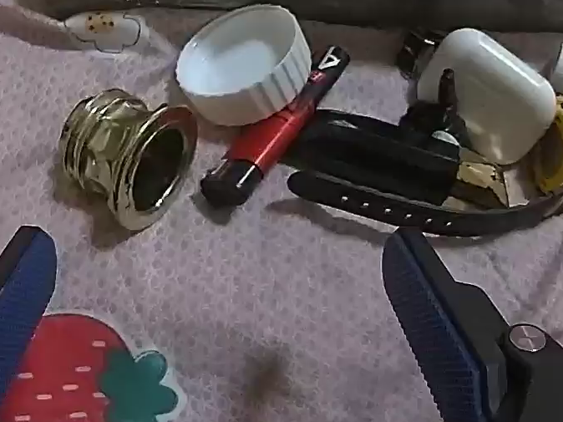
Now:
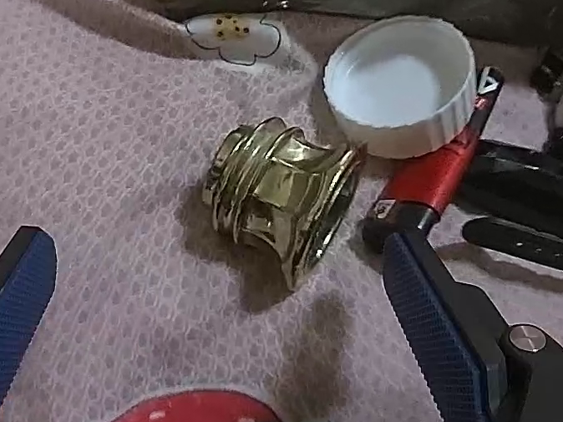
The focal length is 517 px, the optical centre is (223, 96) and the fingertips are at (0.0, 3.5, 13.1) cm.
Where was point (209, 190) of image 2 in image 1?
[61, 147]
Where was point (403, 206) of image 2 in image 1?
[233, 164]
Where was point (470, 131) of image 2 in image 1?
[302, 100]
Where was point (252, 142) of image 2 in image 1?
[91, 106]
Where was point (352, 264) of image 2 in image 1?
[191, 214]
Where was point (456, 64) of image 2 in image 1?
[287, 43]
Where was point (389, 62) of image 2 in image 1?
[240, 45]
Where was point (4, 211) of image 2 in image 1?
out of view
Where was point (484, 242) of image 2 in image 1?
[317, 198]
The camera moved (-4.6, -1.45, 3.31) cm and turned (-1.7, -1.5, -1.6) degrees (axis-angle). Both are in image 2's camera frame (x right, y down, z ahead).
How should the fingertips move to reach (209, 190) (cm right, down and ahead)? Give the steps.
In image 1: (61, 147)
Lens distortion: small
Without the rotation = (61, 147) rotated by (1.7, 1.5, 1.6) degrees = (75, 127)
Shift in x = 75 − 209 = -134 px
Pixels from centre = 75 − 223 = -148 px
Depth = (focal length × move right − pixels from centre × move ahead) / shift = (517 × (-4.6) − (-148) × 3.31) / (-134) = (-2378.2 − (-489.88)) / (-134) = -1888.32 / (-134) = 14.1 cm
Right of the camera = (x − centre x) × depth / focal length = (209 − 223) × 14.1 / 517 = -0.4 cm
Down from the camera = (y − centre y) × depth / focal length = (190 − 96) × 14.1 / 517 = 2.6 cm
From the fingertips = (right, down, depth) − fingertips = (-0.4, 2.6, 14.1) − (0.0, 3.5, 13.1) = (-0.4, -0.9, 1.0) cm
Between the fingers? maybe
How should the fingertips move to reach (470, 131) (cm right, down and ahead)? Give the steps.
In image 1: (302, 100)
Lens distortion: too large to triangulate
Estimated depth ≈ 15.4 cm
Right of the camera ≈ 8.0 cm
Down from the camera ≈ 1.1 cm
From the fingertips = (right, down, depth) − fingertips = (8.0, 1.1, 15.4) − (0.0, 3.5, 13.1) = (8.0, -2.4, 2.3) cm
Between the fingers? no
